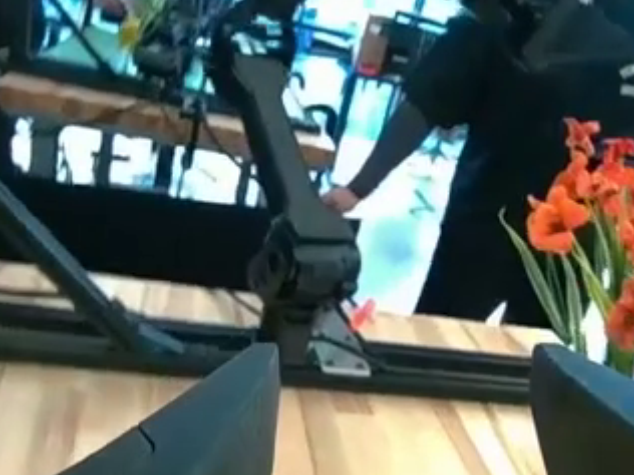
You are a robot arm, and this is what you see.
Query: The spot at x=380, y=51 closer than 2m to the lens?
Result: No
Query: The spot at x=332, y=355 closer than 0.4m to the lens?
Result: No
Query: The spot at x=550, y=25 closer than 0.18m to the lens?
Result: No
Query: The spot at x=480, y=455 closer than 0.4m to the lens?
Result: No
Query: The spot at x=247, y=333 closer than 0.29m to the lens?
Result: No
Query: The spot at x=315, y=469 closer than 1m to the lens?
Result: Yes
